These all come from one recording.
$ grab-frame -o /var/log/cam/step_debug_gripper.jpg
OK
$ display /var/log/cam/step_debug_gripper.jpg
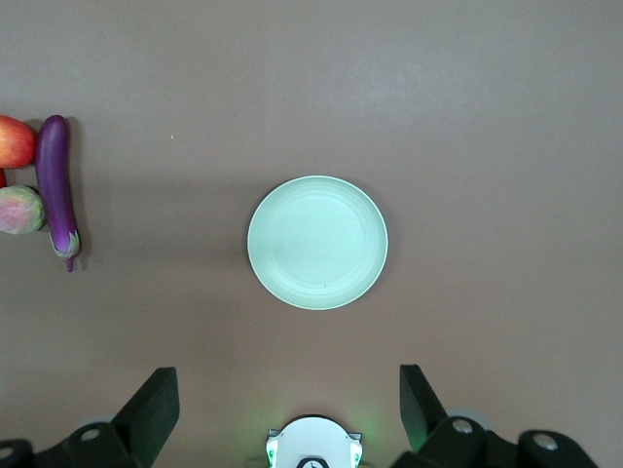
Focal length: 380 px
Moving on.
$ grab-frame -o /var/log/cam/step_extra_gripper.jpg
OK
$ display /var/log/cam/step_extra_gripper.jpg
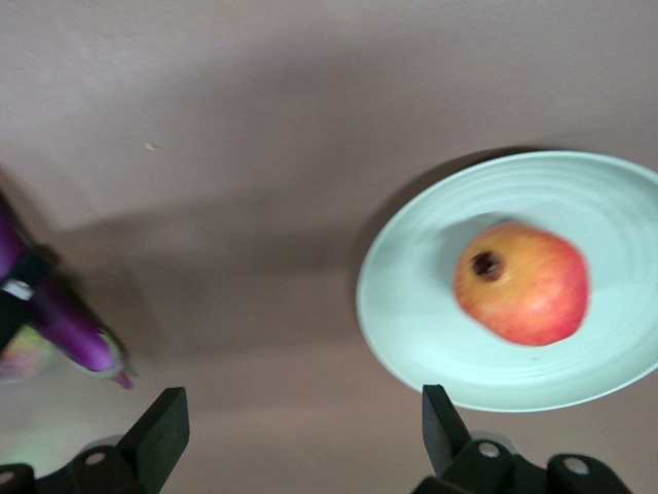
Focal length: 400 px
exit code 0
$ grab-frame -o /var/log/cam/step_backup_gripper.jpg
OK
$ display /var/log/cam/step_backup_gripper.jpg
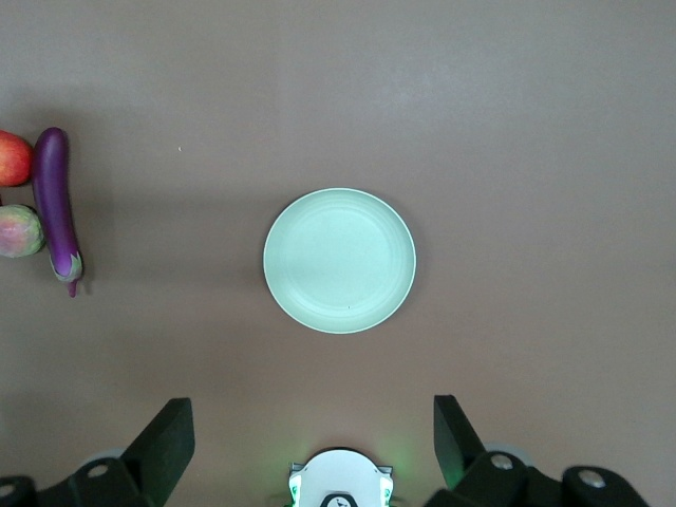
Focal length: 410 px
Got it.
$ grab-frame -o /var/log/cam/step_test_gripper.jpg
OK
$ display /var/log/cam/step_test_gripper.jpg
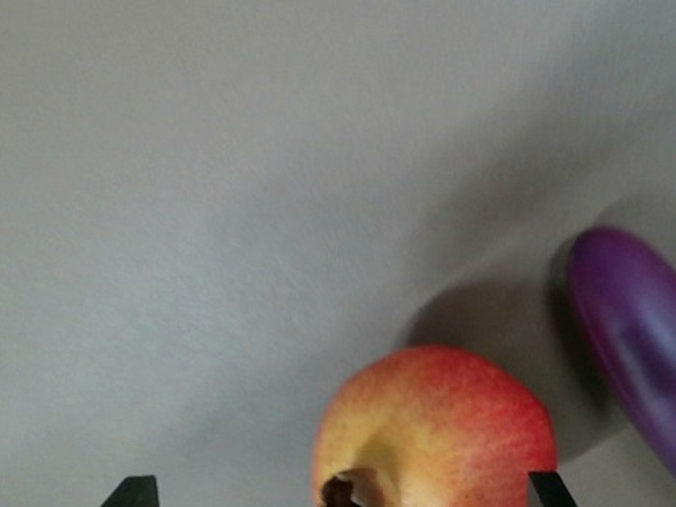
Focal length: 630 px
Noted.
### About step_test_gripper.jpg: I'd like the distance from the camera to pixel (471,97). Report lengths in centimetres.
20.5

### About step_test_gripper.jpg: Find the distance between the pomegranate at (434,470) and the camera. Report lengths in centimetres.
16.6

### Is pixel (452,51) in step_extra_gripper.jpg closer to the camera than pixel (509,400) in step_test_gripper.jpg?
nope

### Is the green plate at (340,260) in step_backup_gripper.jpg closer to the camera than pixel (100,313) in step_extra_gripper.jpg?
nope

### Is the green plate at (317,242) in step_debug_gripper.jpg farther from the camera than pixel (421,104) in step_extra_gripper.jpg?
yep

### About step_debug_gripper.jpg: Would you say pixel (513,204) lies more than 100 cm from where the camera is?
nope

